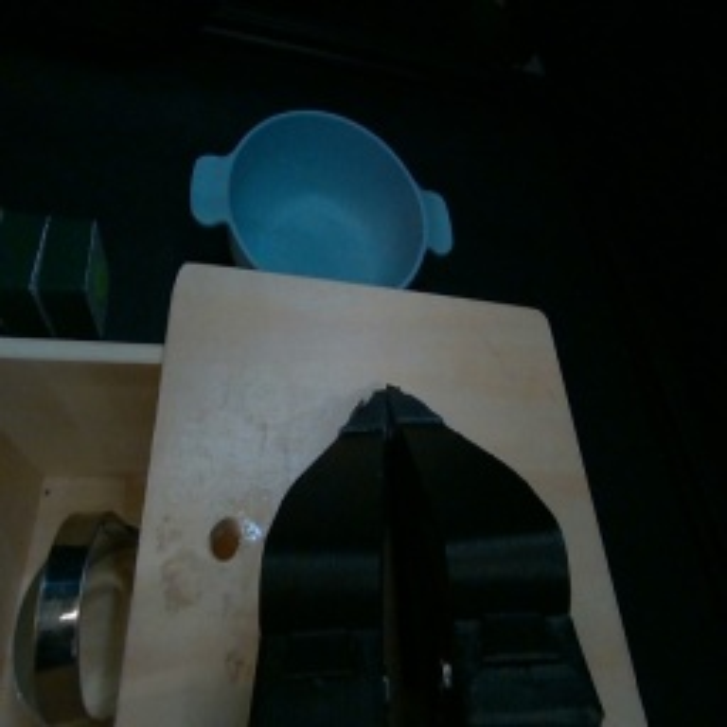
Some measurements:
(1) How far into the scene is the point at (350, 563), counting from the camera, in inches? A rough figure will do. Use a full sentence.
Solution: The estimated depth of the point at (350, 563) from the camera is 3 in.
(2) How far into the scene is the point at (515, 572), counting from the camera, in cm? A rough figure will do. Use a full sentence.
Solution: The z-distance from the camera to the point at (515, 572) is 7 cm.
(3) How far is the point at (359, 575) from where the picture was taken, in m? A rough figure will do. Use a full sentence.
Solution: The point at (359, 575) is at a depth of 0.07 m.
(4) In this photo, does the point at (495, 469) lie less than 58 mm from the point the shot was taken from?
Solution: no
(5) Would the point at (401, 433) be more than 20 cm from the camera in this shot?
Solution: no
